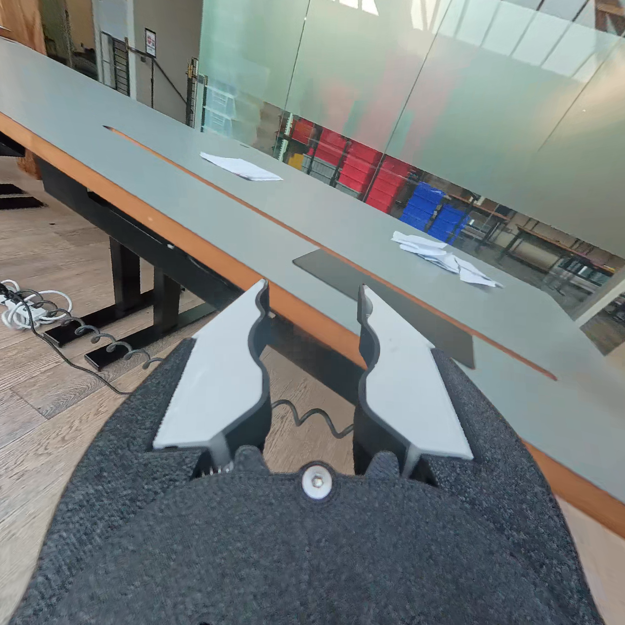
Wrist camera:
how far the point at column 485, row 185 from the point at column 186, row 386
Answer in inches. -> 98.7
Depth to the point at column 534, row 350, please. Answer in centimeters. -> 40.8
